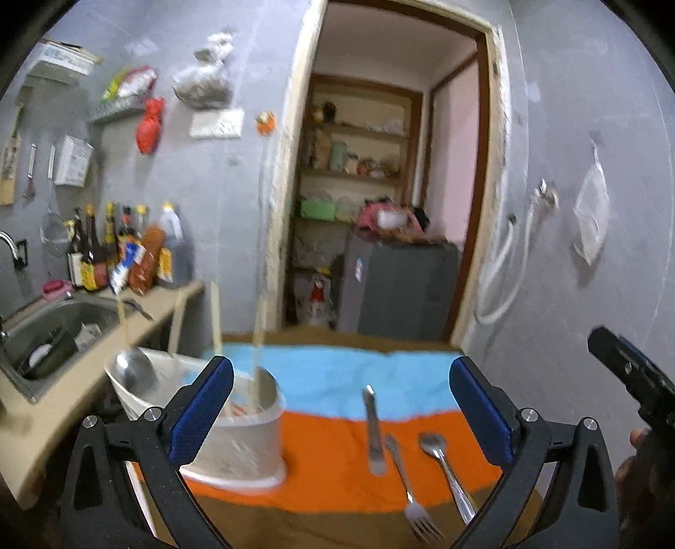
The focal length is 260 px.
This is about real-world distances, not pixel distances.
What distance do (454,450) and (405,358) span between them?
0.678 feet

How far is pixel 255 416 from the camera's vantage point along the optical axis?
17.6 centimetres

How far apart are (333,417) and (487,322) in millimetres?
686

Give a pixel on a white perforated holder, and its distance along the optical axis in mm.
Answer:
(249, 444), 175 mm

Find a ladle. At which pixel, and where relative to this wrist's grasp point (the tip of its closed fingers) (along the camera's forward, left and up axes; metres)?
[135, 372], offset (0.036, 0.179, -0.042)

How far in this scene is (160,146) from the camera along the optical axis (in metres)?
0.606

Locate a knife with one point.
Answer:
[373, 431]

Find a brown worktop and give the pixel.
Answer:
(338, 524)

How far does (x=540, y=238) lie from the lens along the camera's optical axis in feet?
2.176

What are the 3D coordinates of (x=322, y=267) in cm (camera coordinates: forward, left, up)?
(206.9, 13.5, 14.2)

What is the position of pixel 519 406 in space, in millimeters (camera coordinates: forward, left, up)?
(654, -616, -413)

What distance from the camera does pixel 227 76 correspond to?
1.768 ft

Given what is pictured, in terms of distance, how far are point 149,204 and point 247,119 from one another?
0.426 metres

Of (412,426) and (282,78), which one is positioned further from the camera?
(282,78)

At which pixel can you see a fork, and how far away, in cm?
(407, 486), 22.8 cm

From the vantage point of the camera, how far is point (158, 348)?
0.676 metres

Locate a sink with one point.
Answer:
(63, 321)

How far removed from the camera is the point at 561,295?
560mm

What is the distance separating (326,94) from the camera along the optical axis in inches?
68.17

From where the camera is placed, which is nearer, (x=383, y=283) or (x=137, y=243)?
(x=137, y=243)

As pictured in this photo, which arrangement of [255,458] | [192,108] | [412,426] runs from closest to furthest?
[255,458] → [412,426] → [192,108]

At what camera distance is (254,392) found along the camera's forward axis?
20.9 cm

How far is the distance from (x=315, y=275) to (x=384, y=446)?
1725 millimetres
